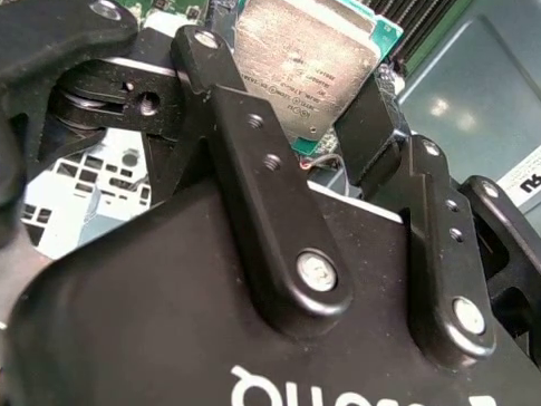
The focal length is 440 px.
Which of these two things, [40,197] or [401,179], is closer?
[401,179]

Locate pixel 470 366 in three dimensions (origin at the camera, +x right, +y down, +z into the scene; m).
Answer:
(0.040, 0.033, 0.085)

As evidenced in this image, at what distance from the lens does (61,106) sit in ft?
0.398

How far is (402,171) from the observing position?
134 mm

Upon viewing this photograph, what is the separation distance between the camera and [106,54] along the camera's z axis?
114 mm

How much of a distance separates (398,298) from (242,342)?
39mm

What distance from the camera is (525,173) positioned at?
164 millimetres

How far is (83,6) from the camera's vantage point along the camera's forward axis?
0.375ft

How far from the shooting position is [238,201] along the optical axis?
86 millimetres

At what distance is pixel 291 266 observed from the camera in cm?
7.4

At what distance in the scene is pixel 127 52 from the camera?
0.400 ft

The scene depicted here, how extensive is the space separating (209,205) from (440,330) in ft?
0.167

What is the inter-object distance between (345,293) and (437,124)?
0.559 feet

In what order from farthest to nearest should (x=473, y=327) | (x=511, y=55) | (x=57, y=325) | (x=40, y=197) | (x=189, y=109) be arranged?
(x=40, y=197)
(x=511, y=55)
(x=189, y=109)
(x=473, y=327)
(x=57, y=325)

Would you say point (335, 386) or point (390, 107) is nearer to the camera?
point (335, 386)

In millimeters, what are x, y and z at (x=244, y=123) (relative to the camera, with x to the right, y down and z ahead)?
(-6, -18, 99)

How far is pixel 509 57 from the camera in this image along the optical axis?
19.1cm

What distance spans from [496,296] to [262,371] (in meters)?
0.090

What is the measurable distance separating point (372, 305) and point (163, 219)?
44 millimetres

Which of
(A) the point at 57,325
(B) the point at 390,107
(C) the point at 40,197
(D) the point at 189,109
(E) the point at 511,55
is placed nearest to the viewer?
(A) the point at 57,325

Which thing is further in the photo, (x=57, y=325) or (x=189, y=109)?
(x=189, y=109)

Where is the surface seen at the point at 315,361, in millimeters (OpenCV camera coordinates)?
(8, 27, 74)
